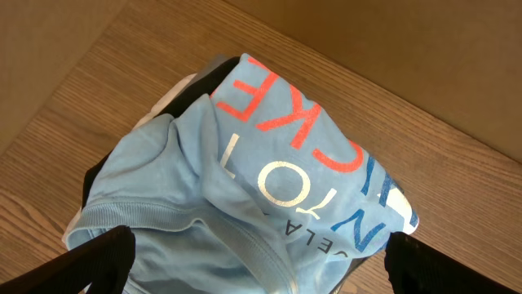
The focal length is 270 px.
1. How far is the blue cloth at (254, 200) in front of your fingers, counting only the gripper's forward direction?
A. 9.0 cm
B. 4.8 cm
A
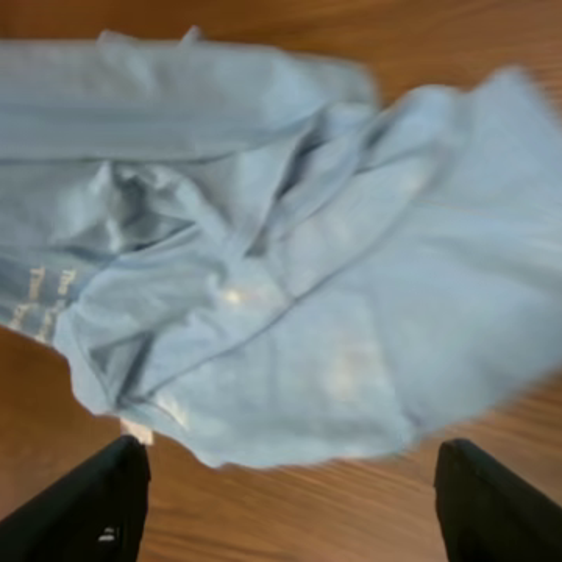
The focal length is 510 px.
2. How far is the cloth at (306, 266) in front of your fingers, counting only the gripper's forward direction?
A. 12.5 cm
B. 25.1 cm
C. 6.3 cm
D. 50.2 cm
B
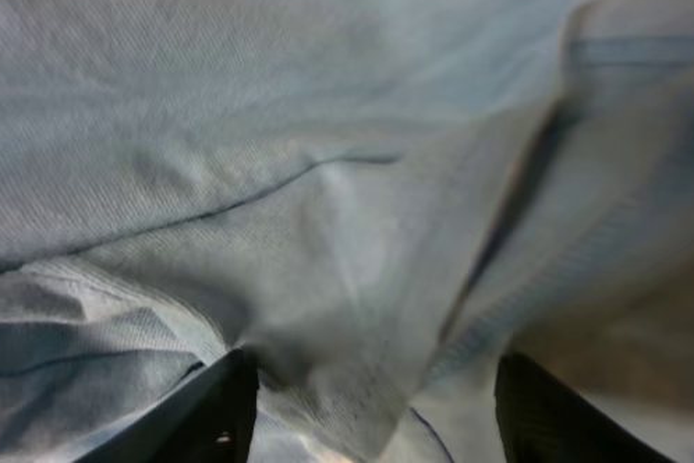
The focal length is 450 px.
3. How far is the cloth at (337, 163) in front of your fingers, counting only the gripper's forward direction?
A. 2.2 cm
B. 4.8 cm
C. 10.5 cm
A
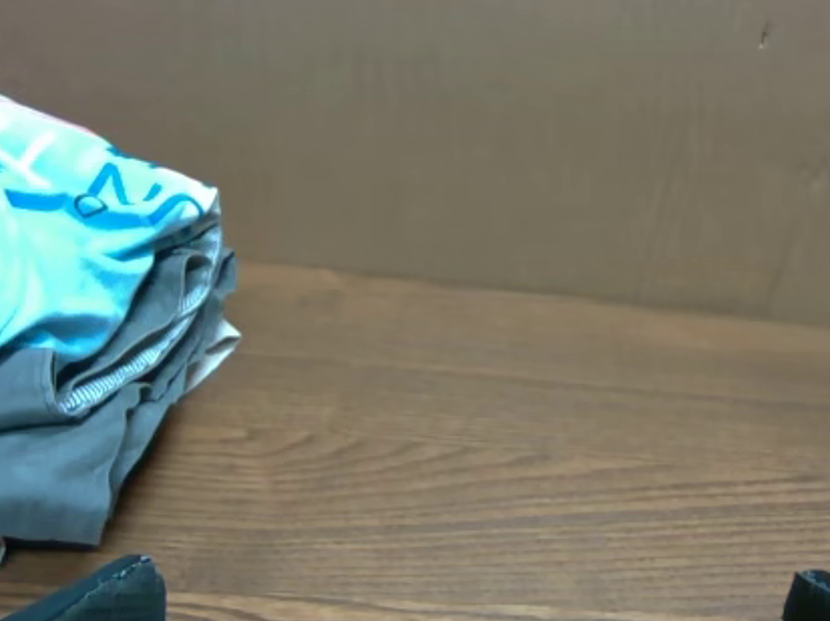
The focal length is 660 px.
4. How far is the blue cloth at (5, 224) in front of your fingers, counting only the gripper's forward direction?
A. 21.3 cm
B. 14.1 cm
A
